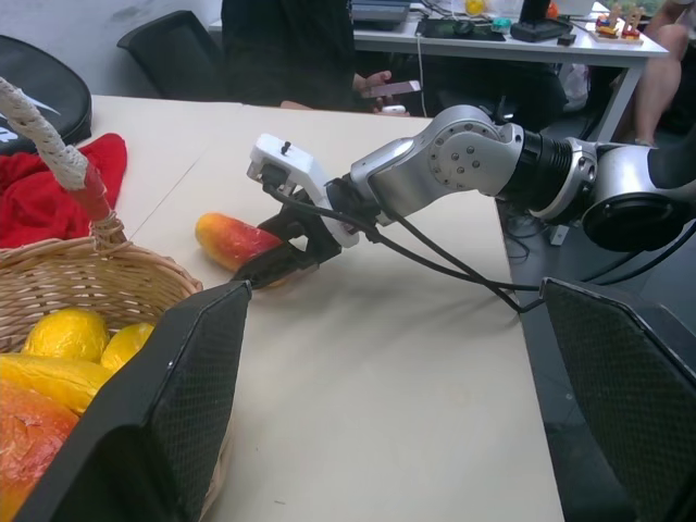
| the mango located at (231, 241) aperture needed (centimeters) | 4.4 |
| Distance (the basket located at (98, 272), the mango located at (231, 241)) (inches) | 4.7 |
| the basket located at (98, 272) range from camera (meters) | 0.302 |
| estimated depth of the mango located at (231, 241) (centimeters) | 39.7 |
